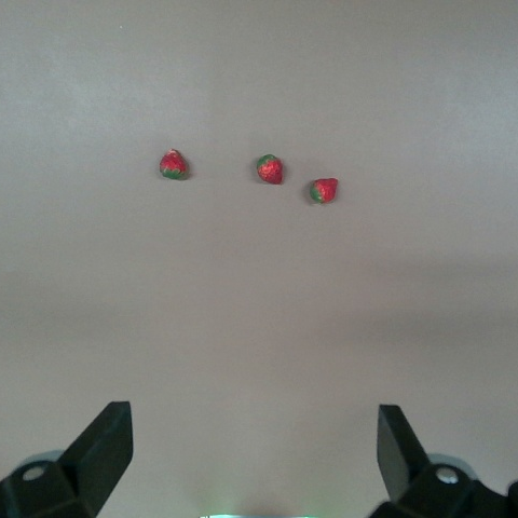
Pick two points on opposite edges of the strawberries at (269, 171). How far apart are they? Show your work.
True span ≈ 3.5 cm
Endpoints: (269, 154), (269, 182)
Apparent span = 182 − 154 = 28 px
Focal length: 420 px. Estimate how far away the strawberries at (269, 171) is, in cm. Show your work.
Depth = focal length × true span / apparent span = 420 × 3.5 / 28 = 52.5 cm
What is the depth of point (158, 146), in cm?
53.6
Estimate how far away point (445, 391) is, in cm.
62.9
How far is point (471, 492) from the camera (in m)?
0.100
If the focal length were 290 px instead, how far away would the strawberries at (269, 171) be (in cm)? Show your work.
Depth = focal length × true span / apparent span = 290 × 3.5 / 28 = 36.2 cm
